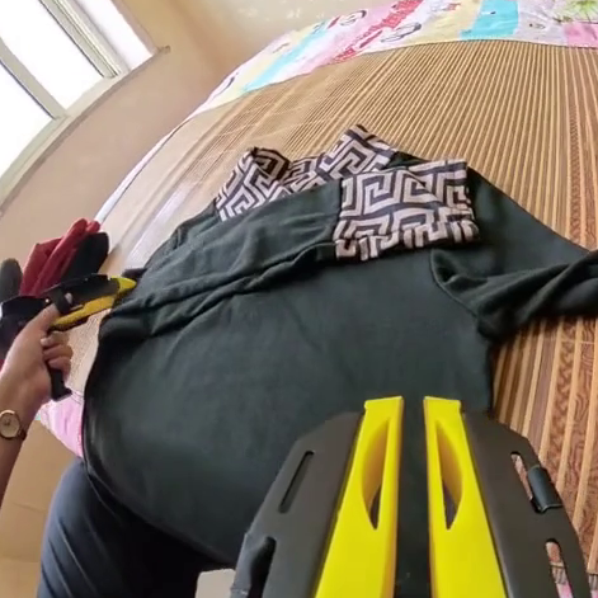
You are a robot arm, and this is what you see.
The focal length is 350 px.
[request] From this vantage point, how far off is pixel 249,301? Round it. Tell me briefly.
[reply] 35 cm from the camera.
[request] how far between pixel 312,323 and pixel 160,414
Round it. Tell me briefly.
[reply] Around 17 cm, point to point.
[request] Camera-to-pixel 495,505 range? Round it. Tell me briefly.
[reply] Somewhere near 6 cm.
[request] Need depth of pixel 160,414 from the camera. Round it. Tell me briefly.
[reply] Looks like 33 cm.
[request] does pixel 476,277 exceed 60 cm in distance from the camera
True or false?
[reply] False
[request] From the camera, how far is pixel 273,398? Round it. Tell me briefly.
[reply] 27 cm.
